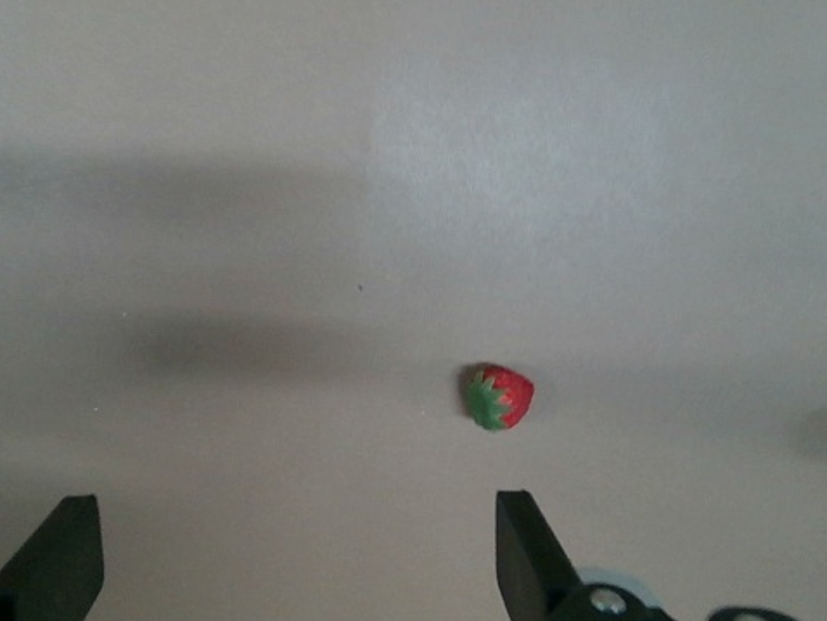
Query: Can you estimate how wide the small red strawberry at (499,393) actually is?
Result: ~3.1 centimetres.
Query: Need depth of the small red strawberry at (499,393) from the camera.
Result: ~32.8 centimetres.
